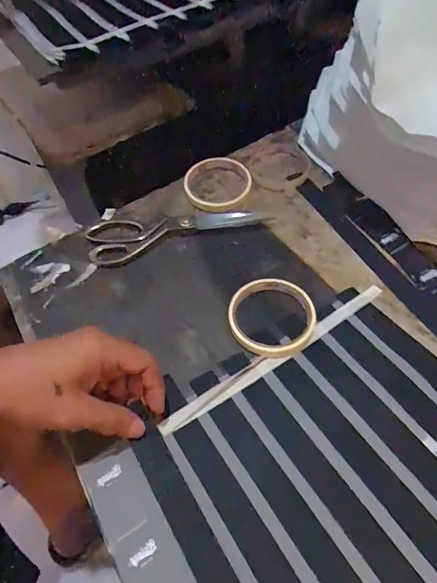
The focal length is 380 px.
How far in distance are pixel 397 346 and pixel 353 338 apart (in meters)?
0.041

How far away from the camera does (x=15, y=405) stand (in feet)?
0.864

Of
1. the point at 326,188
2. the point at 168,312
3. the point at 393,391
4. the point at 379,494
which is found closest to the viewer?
the point at 379,494

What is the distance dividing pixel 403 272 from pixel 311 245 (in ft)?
0.347

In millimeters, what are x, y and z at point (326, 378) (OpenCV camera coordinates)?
(103, 82, 359)

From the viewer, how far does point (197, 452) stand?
33.0cm

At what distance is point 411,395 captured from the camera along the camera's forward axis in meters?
0.341

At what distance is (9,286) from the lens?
43.5 centimetres

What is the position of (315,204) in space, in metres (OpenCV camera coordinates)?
(0.127, -0.113, 0.496)

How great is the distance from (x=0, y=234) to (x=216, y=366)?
3.098ft

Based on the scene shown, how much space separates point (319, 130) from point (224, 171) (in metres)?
0.149

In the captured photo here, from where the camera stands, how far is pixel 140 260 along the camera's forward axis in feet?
1.470

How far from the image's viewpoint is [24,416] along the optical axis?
0.268 m

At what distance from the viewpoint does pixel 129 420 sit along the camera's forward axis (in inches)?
11.92

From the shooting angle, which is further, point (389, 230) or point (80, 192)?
point (80, 192)

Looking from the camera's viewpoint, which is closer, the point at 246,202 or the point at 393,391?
the point at 393,391

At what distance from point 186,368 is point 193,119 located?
41.0 centimetres

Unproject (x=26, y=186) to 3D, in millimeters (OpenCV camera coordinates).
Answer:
(-518, -282, 1020)

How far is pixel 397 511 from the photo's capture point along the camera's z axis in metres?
0.298

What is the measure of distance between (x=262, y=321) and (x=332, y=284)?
0.289ft

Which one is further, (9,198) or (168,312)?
(9,198)

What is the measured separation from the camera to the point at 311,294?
408mm

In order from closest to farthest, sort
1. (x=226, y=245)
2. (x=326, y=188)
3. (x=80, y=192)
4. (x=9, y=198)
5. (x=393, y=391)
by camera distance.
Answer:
(x=393, y=391), (x=226, y=245), (x=326, y=188), (x=80, y=192), (x=9, y=198)
